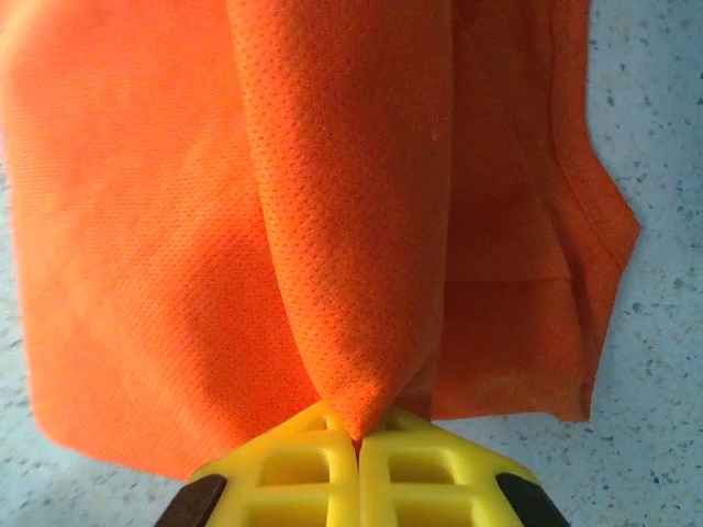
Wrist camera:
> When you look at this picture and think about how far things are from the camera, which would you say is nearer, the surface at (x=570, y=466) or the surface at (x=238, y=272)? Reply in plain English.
I'd say the surface at (x=238, y=272).
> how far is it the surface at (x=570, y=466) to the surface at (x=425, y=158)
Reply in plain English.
About 158 mm, straight-line.
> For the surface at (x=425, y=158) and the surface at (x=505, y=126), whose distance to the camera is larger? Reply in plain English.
The surface at (x=505, y=126) is further away.
